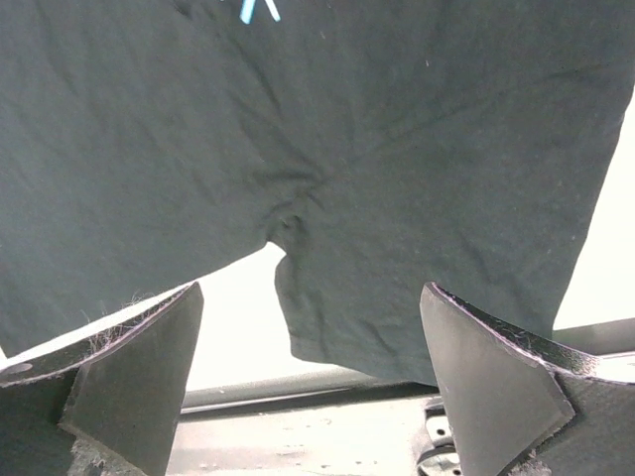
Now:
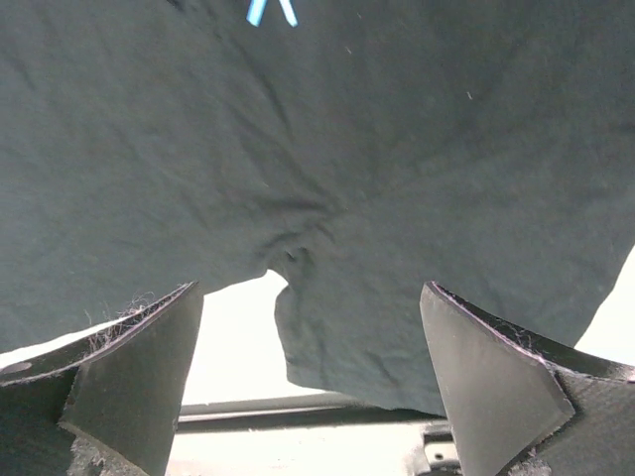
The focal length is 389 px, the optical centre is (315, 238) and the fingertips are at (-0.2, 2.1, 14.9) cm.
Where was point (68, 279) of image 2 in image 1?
[100, 264]
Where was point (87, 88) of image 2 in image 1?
[117, 90]
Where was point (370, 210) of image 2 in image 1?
[352, 176]
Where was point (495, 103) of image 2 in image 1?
[448, 66]
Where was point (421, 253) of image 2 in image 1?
[402, 215]
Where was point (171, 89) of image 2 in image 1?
[182, 84]
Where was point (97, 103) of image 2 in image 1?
[125, 102]
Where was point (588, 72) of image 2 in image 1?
[522, 27]
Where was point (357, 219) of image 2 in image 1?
[341, 185]
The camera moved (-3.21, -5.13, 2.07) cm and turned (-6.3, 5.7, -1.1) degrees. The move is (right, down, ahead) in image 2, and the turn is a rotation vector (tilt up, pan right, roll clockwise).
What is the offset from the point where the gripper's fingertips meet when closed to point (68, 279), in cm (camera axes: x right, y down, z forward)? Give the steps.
Match in image 1: (100, 264)
Lens distortion: small
Corrected for the turn = (100, 264) rotated by (6.3, -5.7, 1.1) degrees = (46, 217)
Disparity in y = 217 − 279 = -62 px
Pixels from centre = 217 − 238 = -21 px
Depth = (focal length × move down − pixels from centre × move ahead) / disparity = (389 × (-5.13) − (-21) × 2.07) / (-62) = (-1995.57 − (-43.47)) / (-62) = -1952.1 / (-62) = 31.5 cm
Right of the camera ≈ -20.2 cm
Down from the camera ≈ 3.3 cm
Offset = (right, down, depth) − fingertips = (-20.2, 3.3, 31.5) − (-0.2, 2.1, 14.9) = (-20.0, 1.2, 16.6) cm
Between the fingers? no
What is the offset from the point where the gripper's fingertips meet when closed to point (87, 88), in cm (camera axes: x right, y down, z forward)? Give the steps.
Match in image 1: (117, 90)
Lens distortion: small
Corrected for the turn = (117, 90) rotated by (6.3, -5.7, 1.1) degrees = (57, 23)
Disparity in y = 23 − 88 = -65 px
Pixels from centre = 23 − 238 = -215 px
Depth = (focal length × move down − pixels from centre × move ahead) / disparity = (389 × (-5.13) − (-215) × 2.07) / (-65) = (-1995.57 − (-445.05)) / (-65) = -1550.52 / (-65) = 23.9 cm
Right of the camera ≈ -14.2 cm
Down from the camera ≈ -9.4 cm
Offset = (right, down, depth) − fingertips = (-14.2, -9.4, 23.9) − (-0.2, 2.1, 14.9) = (-14.0, -11.5, 9.0) cm
Between the fingers? no
